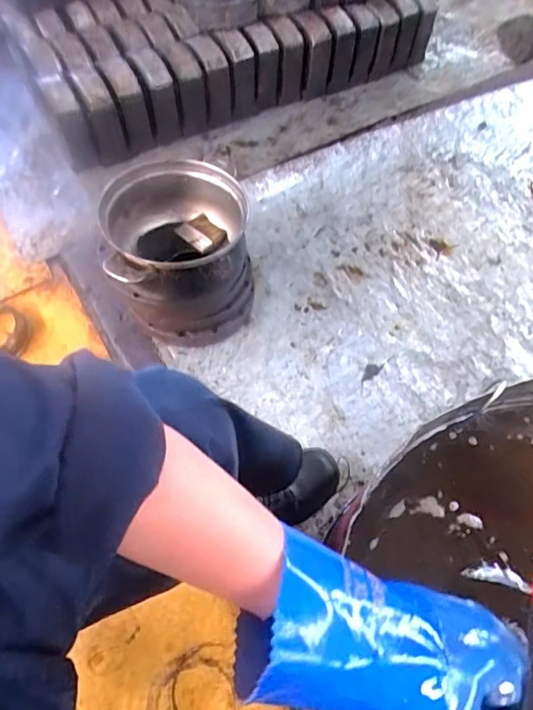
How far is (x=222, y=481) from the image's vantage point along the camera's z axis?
0.971 ft

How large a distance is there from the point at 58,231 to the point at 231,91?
0.550m

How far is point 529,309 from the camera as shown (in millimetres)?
974

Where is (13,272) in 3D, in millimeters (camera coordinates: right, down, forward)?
(-584, -190, 1109)

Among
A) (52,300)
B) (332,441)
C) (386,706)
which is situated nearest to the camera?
(386,706)

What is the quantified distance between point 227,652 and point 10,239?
1039 mm

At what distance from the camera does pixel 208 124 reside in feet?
4.098

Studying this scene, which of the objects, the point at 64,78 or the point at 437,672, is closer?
the point at 437,672

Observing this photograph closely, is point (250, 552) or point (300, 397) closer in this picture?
point (250, 552)

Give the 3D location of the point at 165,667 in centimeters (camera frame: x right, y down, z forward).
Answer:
(-14.9, 46.2, 71.0)

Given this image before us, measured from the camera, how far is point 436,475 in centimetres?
51.2

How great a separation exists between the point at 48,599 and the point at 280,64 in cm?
127.2

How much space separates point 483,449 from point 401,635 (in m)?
0.296

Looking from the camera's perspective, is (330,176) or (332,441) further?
(330,176)

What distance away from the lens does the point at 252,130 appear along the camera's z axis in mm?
1252

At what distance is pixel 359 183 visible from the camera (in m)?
1.137

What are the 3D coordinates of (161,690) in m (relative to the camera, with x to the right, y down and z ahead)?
(-0.152, 0.487, 0.696)

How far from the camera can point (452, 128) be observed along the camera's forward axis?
122.0 cm

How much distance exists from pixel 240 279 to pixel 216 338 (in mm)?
150

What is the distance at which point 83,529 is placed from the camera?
0.259m

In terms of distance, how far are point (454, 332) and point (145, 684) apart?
31.74 inches

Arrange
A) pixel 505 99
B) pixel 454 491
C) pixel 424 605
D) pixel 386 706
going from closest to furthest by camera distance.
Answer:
pixel 386 706
pixel 424 605
pixel 454 491
pixel 505 99

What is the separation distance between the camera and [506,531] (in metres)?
0.486
